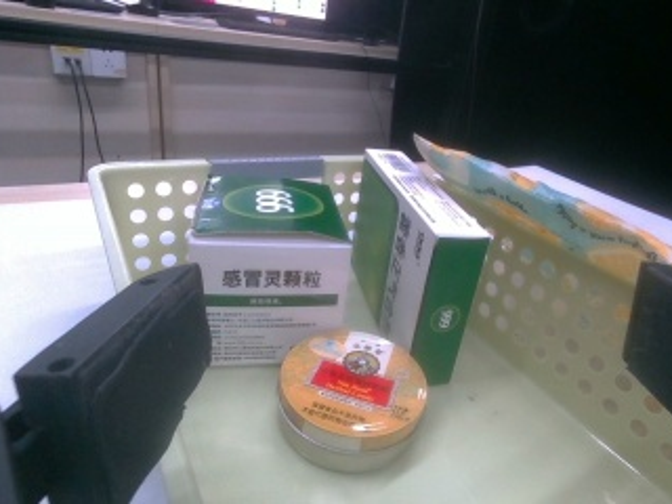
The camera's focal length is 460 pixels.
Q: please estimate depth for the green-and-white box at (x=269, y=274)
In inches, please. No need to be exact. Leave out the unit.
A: 9
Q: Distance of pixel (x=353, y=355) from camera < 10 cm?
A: No.
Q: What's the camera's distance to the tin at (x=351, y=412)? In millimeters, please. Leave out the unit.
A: 196
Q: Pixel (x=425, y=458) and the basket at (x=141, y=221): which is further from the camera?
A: basket at (x=141, y=221)
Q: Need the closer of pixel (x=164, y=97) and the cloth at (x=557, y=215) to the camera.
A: cloth at (x=557, y=215)
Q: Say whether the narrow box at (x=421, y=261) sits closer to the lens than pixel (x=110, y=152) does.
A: Yes.
